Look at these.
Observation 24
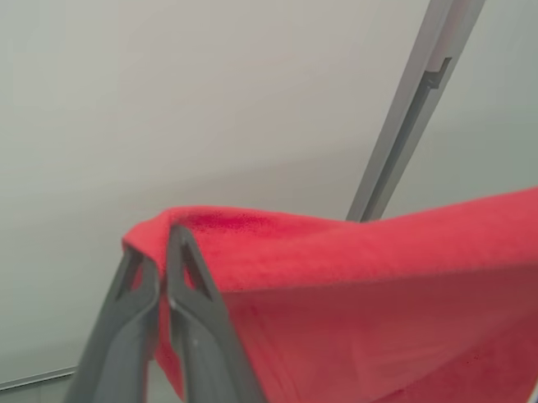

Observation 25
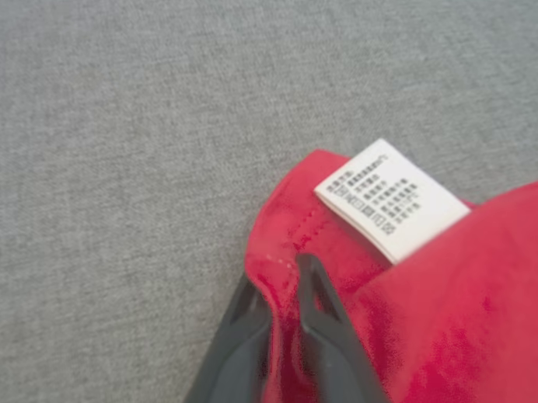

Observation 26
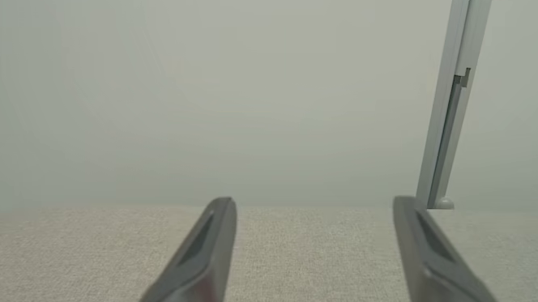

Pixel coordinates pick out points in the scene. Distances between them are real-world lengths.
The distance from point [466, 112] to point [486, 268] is 465 mm.
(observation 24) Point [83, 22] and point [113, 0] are 27 mm apart.
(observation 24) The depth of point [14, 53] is 255 mm.
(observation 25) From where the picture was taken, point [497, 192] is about 113 mm away.
